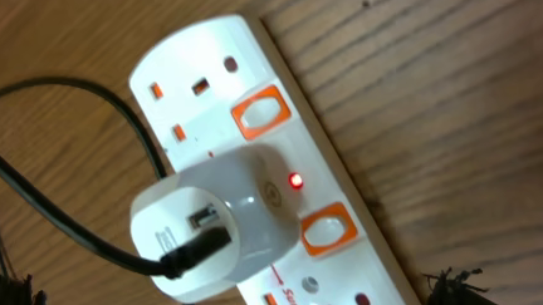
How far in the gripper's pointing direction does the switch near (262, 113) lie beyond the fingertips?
87 millimetres
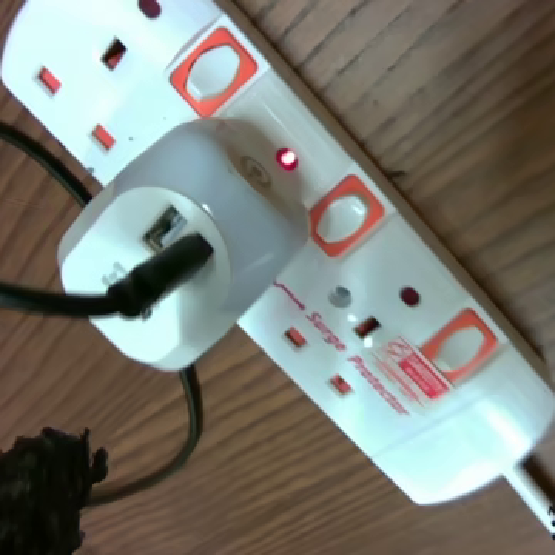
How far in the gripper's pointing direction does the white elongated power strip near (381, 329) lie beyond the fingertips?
63 millimetres
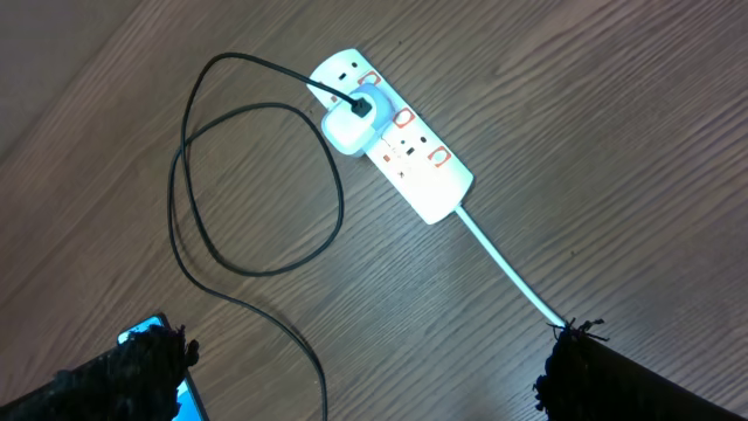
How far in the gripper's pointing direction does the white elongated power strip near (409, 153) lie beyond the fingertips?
298 millimetres
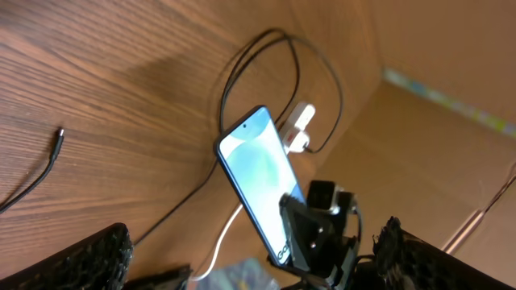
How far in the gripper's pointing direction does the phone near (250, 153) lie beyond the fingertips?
148 millimetres
